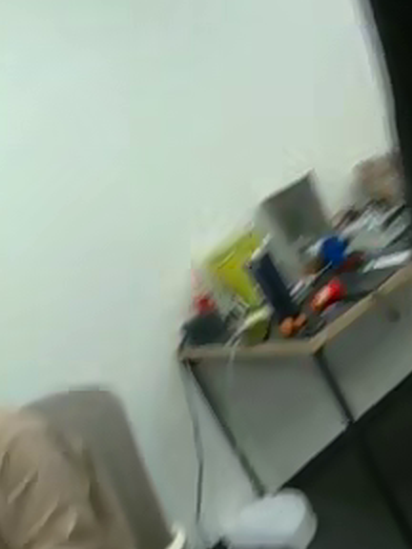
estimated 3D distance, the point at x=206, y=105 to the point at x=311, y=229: 0.56 m
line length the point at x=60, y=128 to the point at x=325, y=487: 1.50 m
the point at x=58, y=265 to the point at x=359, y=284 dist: 0.94 m
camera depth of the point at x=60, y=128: 2.43 m
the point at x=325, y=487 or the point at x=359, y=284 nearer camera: the point at x=359, y=284
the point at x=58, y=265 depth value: 2.40 m
